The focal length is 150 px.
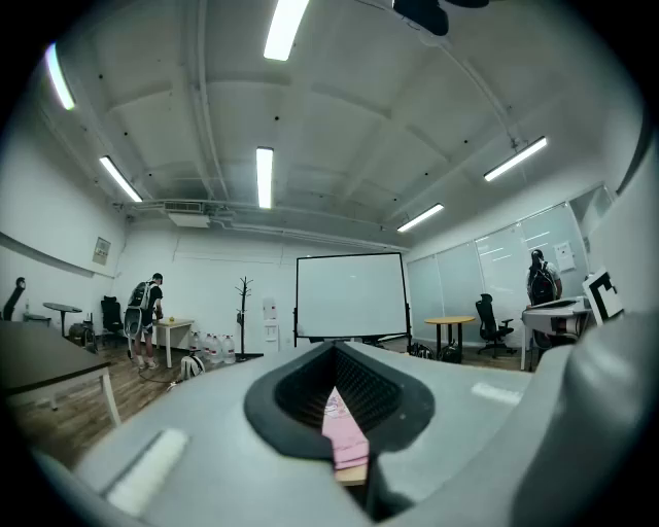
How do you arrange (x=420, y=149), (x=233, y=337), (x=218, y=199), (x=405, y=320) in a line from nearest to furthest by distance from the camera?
(x=405, y=320)
(x=420, y=149)
(x=233, y=337)
(x=218, y=199)

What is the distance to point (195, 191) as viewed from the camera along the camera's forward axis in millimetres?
2596

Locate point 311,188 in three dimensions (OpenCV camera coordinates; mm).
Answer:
(-468, -1794, 3352)

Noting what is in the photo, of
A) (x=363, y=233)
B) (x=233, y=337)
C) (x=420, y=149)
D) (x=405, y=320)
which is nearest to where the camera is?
(x=405, y=320)

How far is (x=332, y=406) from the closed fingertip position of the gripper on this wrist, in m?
0.652

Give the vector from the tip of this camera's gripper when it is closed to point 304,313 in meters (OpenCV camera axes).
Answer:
(-0.306, 0.457, 1.526)

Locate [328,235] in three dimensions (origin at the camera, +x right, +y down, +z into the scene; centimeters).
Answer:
(-6.5, -72.9, 356.4)

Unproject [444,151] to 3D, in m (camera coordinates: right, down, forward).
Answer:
(2.131, -2.180, 2.162)

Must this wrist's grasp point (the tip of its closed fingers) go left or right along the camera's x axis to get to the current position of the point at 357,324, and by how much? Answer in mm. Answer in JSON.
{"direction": "right", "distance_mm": 264}

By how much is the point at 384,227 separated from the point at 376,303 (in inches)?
98.82

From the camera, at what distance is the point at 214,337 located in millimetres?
2486

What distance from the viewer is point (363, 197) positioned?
3700 millimetres

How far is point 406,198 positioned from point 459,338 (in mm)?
3290

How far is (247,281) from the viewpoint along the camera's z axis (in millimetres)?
3170

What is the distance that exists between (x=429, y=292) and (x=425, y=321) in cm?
163.0

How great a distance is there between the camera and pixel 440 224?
3.667 meters

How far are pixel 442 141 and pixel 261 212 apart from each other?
4.056 meters

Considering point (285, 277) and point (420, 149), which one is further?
point (285, 277)

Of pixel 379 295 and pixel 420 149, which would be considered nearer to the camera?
pixel 379 295

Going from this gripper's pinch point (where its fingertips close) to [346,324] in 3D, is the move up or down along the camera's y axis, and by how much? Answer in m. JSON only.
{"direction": "down", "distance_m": 0.559}

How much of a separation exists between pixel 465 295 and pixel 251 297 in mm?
4838

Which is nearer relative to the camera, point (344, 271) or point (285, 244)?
point (344, 271)

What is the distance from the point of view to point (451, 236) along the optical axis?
3341 millimetres

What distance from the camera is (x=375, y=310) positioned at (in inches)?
62.01

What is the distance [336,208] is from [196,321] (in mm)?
4344

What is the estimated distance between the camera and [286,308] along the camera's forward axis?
130.70 inches

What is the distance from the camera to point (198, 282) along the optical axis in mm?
2794
